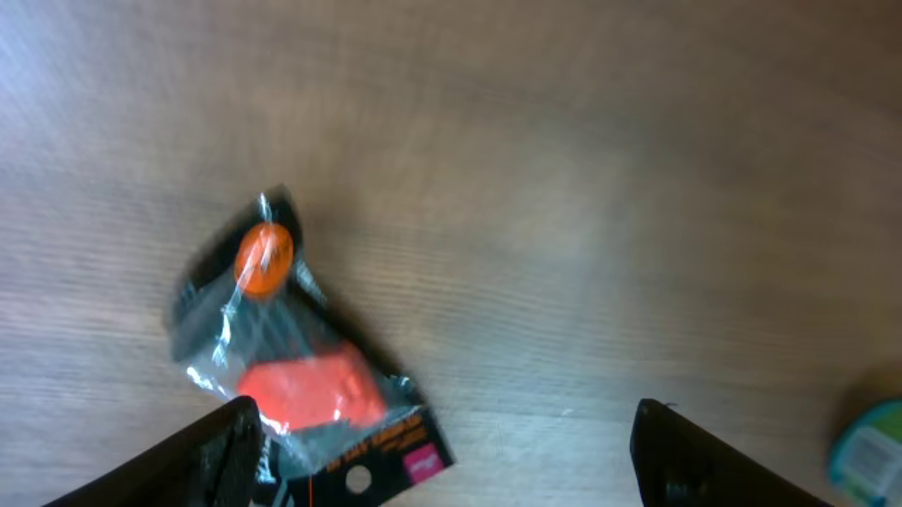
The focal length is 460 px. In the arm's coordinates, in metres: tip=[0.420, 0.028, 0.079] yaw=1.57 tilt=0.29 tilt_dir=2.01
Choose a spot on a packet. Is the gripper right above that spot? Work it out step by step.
Packet: pixel (268, 345)
Spot straight below the gripper: (387, 273)
Error right in the image: about -0.042 m
Error up in the image: about -0.012 m
Image right, in the arm's axes = (cos(yaw), sin(yaw)) = (cos(1.57), sin(1.57)) = (0.001, 1.000)
Image up, in the arm's axes = (-sin(yaw), cos(yaw)) = (-1.000, 0.001)
Move = error right * image right + error up * image up = -0.042 * (0.001, 1.000) + (-0.012) * (-1.000, 0.001) = (0.012, -0.042) m
New position = tip + move = (0.420, 0.028) + (0.012, -0.042) = (0.432, -0.014) m
Length of the move = sqrt(0.012^2 + (-0.042)^2) = 0.044 m
Lined up (within 0.02 m)? 0.044 >= 0.02, so no
